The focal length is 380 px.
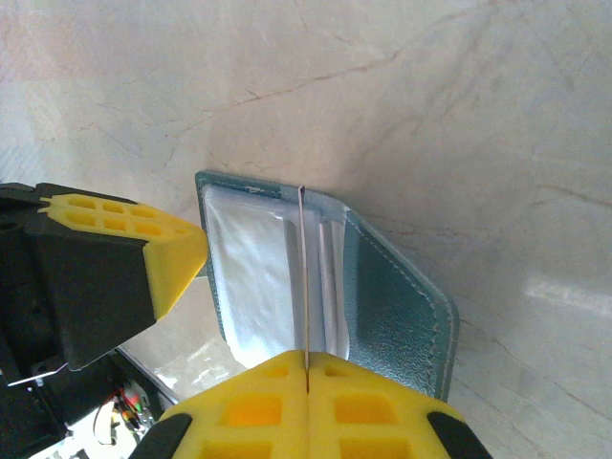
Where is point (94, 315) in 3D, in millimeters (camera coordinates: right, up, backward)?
(-76, -31, -137)

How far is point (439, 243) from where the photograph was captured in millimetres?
118

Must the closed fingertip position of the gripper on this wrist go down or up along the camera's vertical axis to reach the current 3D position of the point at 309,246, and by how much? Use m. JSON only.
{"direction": "up", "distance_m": 0.029}

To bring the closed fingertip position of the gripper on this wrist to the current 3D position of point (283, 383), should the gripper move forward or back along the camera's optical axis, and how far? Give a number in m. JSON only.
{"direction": "back", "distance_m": 0.019}

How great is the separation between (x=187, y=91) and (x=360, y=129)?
9.6 cm

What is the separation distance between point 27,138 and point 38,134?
0.041 m

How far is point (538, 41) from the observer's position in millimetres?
85

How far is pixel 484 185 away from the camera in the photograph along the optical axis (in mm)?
104

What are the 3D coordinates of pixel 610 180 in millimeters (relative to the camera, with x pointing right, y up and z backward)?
(71, 12, -85)

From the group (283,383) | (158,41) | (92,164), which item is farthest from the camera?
(92,164)

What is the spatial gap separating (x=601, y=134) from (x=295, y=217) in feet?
0.309

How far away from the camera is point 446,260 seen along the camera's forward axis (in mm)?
119

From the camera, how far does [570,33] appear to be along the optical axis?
0.266 ft

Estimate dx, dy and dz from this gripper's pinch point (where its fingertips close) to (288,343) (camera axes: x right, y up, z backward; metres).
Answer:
(-0.007, -0.015, -0.075)

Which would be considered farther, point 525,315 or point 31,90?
point 31,90

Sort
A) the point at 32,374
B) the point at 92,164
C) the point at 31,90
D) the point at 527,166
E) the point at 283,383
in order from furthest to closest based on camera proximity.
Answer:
the point at 31,90
the point at 92,164
the point at 32,374
the point at 527,166
the point at 283,383

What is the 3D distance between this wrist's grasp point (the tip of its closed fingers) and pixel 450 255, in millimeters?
58

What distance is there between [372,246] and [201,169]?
10.3 centimetres

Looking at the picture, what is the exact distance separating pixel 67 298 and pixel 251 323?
8.2 centimetres

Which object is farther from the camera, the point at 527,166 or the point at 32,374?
the point at 32,374

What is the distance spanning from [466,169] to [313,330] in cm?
8.9

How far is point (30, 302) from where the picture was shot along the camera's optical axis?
5.12 inches

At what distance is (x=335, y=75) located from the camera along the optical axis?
0.122m

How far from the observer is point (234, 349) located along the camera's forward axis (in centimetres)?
20.5

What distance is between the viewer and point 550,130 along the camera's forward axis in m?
0.089

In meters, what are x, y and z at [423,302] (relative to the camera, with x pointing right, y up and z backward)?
(0.040, -0.023, -0.123)

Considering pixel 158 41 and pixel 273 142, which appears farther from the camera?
pixel 158 41
